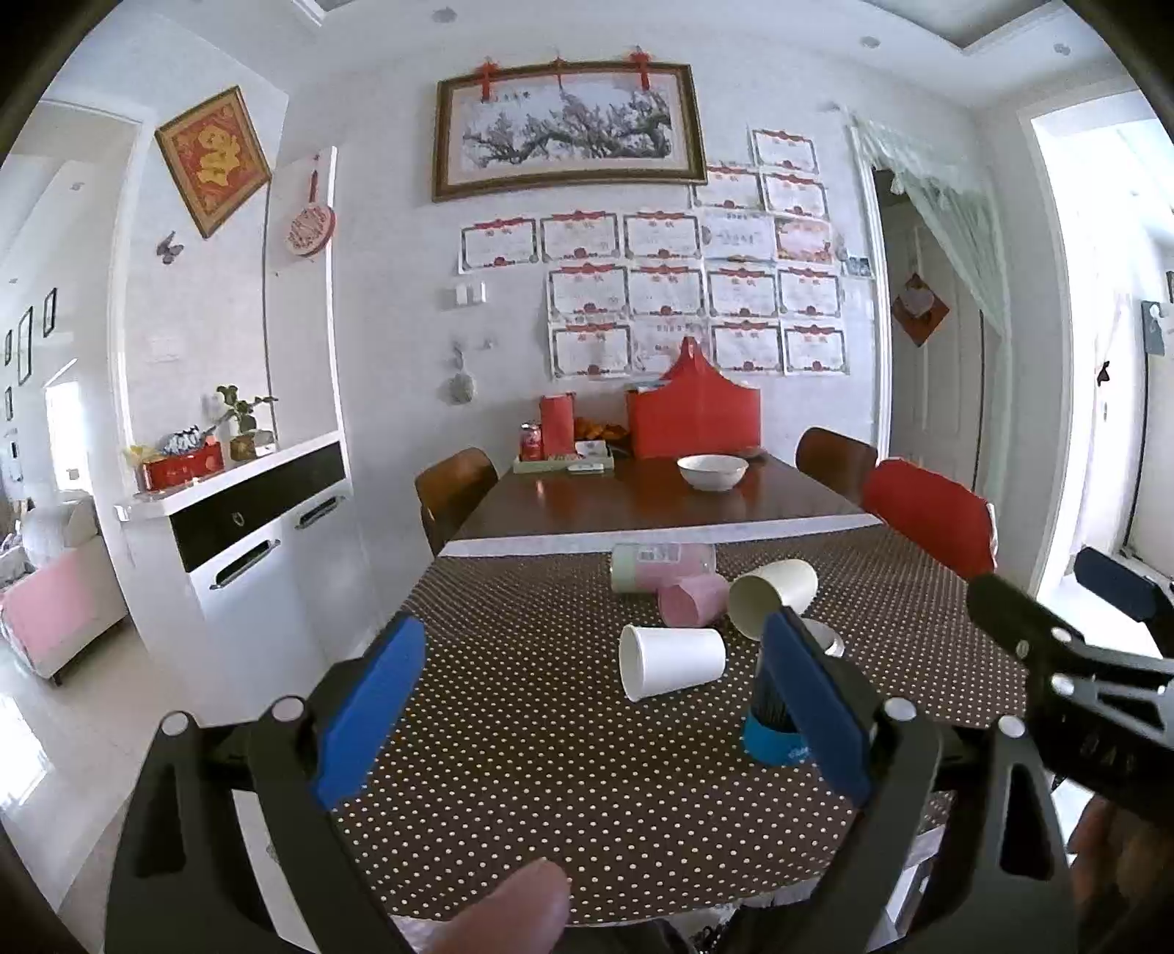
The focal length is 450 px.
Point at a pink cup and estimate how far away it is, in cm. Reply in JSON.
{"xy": [694, 599], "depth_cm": 47.3}
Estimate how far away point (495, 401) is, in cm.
152.5
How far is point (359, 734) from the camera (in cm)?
7.1
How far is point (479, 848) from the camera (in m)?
0.24
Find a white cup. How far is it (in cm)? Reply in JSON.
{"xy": [672, 660], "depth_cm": 37.7}
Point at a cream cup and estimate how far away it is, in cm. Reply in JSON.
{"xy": [773, 595], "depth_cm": 44.4}
